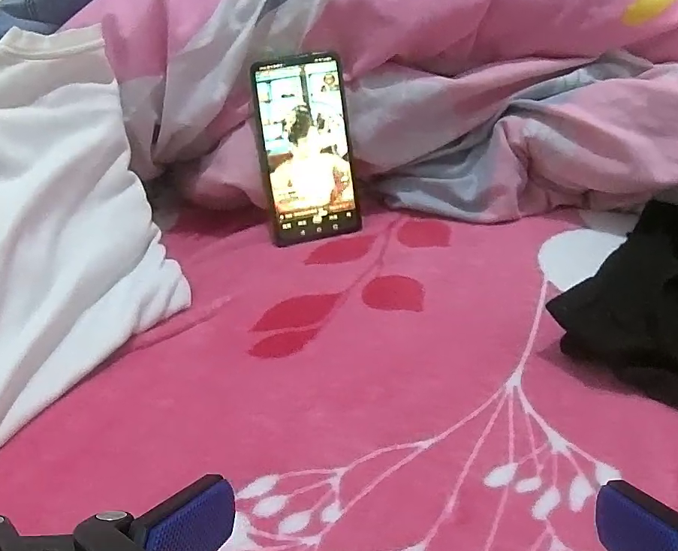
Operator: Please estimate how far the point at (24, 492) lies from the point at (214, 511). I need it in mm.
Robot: roughly 192 mm
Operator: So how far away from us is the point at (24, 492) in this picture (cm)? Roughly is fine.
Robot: Maybe 24 cm.
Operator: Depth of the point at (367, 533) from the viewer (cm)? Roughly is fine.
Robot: 21 cm from the camera.
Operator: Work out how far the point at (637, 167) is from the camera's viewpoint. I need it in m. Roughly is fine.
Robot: That's 0.39 m.
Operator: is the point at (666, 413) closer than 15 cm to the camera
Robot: No
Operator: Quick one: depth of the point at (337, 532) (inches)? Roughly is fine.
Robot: Close to 8 in.
